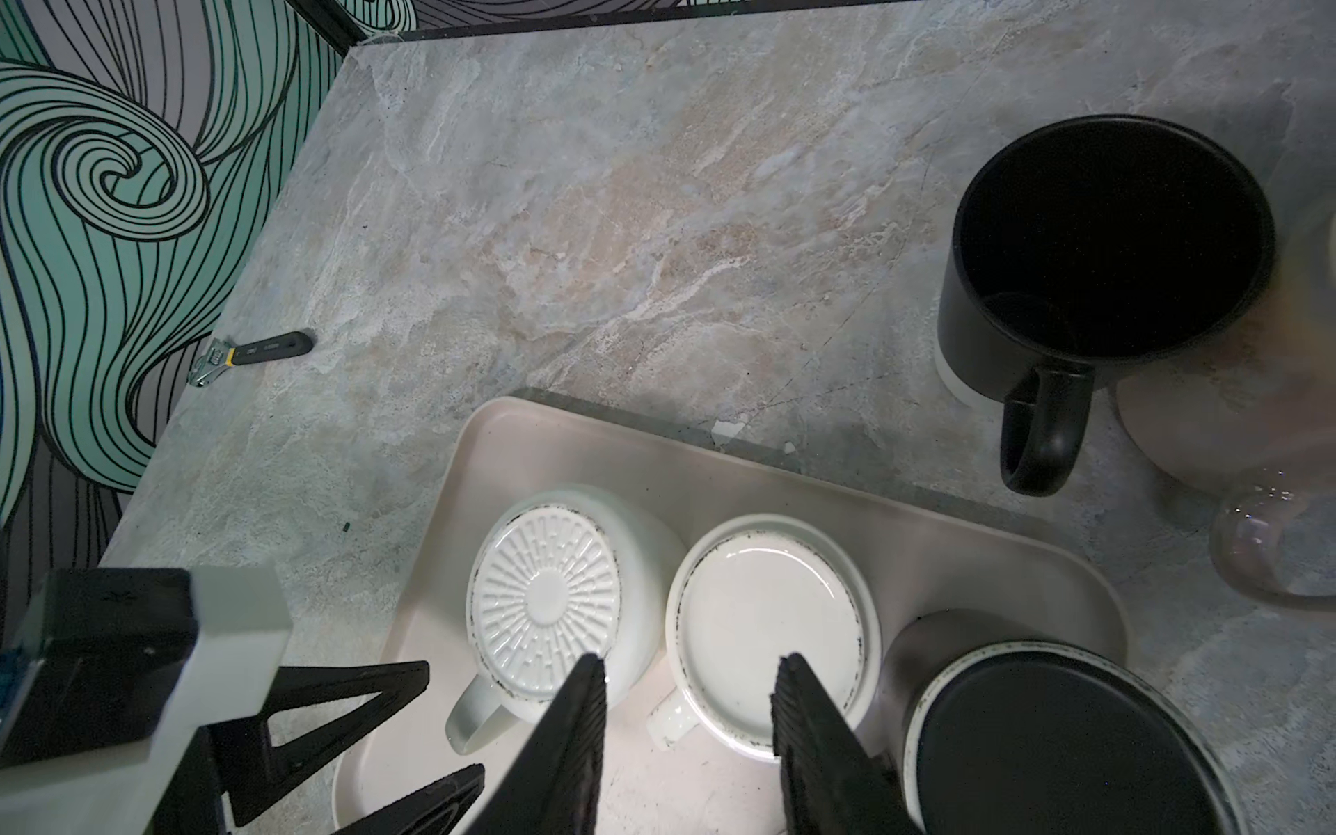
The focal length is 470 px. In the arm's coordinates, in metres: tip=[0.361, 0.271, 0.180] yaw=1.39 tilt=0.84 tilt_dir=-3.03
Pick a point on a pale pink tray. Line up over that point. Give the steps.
Pale pink tray: pixel (934, 561)
Going straight down, the gripper lands at: (755, 632)
Error right in the image ≈ 0.078 m
Error up in the image ≈ 0.024 m
Image right, in the arm's axes = (cos(yaw), sin(yaw)) = (cos(1.39), sin(1.39)) = (0.180, 0.984)
Image up, in the arm's axes = (-sin(yaw), cos(yaw)) = (-0.984, 0.180)
Move = error right × image right + error up × image up = 0.078 × (0.180, 0.984) + 0.024 × (-0.984, 0.180) = (-0.010, 0.081) m
Target = tip + move = (0.361, 0.271) + (-0.010, 0.081) = (0.351, 0.352) m
Length of the move = √((-0.010)² + 0.081²) = 0.082 m
Lined up before the move (within 0.02 m)? 0.082 ≥ 0.02, so no
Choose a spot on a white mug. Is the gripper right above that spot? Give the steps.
White mug: pixel (577, 561)
Going straight down, the gripper lands at: (755, 632)
Error right in the image ≈ -0.072 m
Error up in the image ≈ 0.025 m
Image right, in the arm's axes = (cos(yaw), sin(yaw)) = (cos(1.39), sin(1.39)) = (0.180, 0.984)
Image up, in the arm's axes = (-sin(yaw), cos(yaw)) = (-0.984, 0.180)
Move = error right × image right + error up × image up = -0.072 × (0.180, 0.984) + 0.025 × (-0.984, 0.180) = (-0.038, -0.066) m
Target = tip + move = (0.361, 0.271) + (-0.038, -0.066) = (0.323, 0.205) m
Length of the move = √((-0.038)² + (-0.066)²) = 0.076 m
Lined up (within 0.02 m)? 0.076 ≥ 0.02, so no
